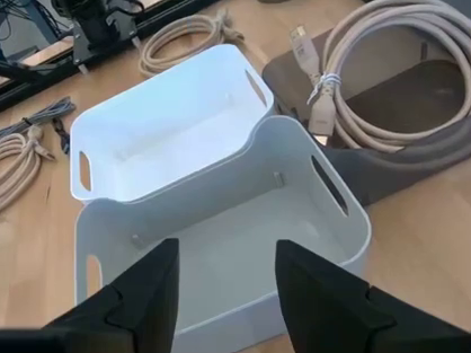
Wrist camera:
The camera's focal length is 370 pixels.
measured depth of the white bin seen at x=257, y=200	34.2 centimeters
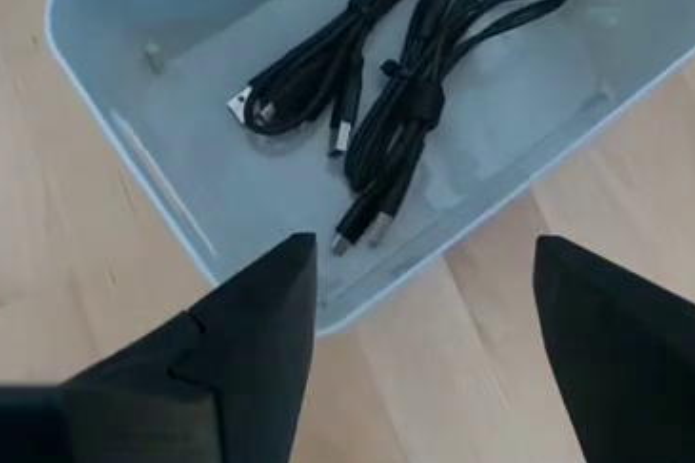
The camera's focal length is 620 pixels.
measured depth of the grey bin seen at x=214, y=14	27.3 centimeters
